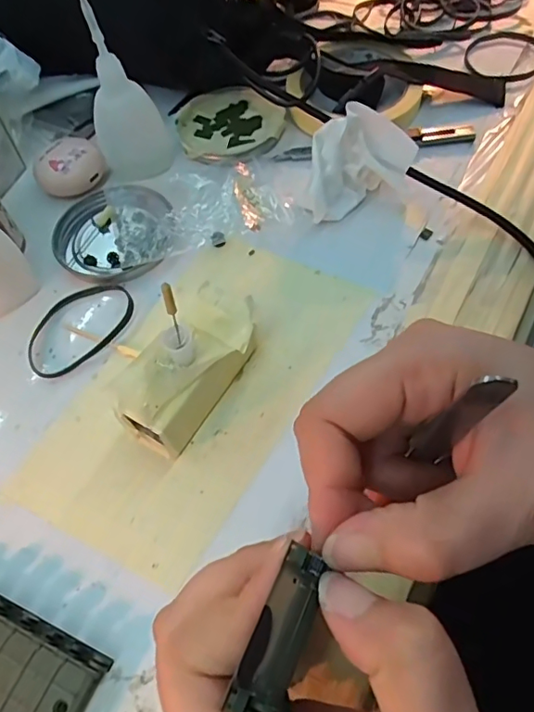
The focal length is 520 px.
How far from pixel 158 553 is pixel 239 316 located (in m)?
0.118

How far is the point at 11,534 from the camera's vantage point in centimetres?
25.3

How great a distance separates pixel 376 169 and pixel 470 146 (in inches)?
3.46

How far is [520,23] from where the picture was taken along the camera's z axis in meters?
0.428

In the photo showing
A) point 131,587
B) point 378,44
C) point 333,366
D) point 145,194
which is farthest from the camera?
point 378,44

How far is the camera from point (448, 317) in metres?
0.288

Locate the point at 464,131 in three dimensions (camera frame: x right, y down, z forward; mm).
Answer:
(136, -155, 360)

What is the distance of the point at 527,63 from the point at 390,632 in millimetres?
435

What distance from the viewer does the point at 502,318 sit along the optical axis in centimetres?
28.7

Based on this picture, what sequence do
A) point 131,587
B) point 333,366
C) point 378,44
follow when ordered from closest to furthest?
point 131,587, point 333,366, point 378,44

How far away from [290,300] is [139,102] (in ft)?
0.558

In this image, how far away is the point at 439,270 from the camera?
0.305m

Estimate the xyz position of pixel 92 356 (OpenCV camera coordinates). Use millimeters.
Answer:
(-101, 0, 300)

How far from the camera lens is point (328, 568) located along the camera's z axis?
0.145 m

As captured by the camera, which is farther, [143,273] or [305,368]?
[143,273]

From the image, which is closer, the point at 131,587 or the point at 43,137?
the point at 131,587

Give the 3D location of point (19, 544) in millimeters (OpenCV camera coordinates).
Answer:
(-119, 90, 250)

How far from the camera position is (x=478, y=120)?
0.377m

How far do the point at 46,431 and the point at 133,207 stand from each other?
0.161 metres

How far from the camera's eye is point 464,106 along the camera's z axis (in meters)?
0.381

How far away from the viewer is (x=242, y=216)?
335 millimetres

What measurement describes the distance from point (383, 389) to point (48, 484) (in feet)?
0.625

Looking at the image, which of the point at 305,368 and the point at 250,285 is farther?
the point at 250,285
